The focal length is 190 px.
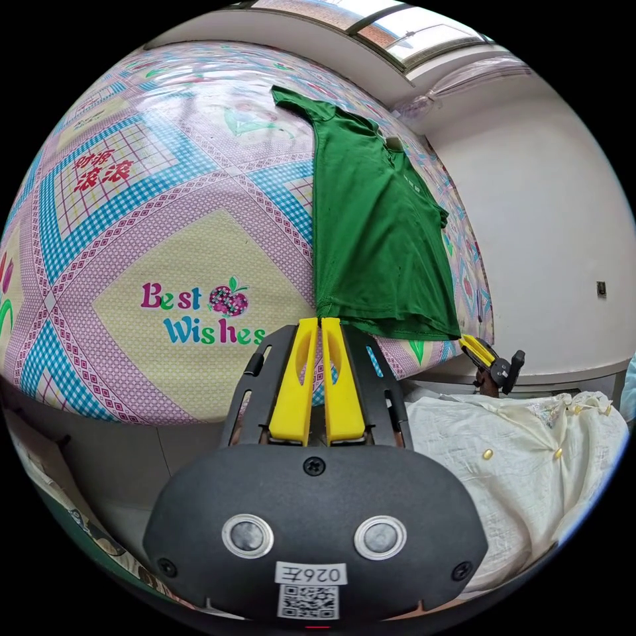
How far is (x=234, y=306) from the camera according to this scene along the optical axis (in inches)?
6.88

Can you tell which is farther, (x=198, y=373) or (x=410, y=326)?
(x=410, y=326)

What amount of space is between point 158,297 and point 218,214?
0.109m

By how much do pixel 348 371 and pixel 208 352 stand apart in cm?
13.8

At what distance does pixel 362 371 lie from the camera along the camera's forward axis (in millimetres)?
84

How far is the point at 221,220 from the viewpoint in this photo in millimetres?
170

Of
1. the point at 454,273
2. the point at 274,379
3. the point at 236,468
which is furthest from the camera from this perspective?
the point at 454,273

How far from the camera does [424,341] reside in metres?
0.395

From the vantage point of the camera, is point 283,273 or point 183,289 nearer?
point 183,289

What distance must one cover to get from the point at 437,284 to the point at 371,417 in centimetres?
50.6

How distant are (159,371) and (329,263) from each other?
0.230 m

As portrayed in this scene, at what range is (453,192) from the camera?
1.092m

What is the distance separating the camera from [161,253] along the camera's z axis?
0.442 ft

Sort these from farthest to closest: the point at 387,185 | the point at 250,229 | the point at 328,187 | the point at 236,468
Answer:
the point at 387,185 > the point at 328,187 > the point at 250,229 > the point at 236,468

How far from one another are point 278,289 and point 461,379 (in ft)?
5.157

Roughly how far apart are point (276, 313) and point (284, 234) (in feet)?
0.325

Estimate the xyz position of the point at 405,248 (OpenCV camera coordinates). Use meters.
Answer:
(0.184, -0.163, 0.357)

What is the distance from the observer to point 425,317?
1.219 feet

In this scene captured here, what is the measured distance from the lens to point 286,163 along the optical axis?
22.3cm

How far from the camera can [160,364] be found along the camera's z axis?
0.130 meters

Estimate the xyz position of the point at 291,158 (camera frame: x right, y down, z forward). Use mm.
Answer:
(-45, -271, 231)

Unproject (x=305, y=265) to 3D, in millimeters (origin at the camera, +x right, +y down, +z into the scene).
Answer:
(-17, -72, 226)

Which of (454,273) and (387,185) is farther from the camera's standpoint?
(454,273)
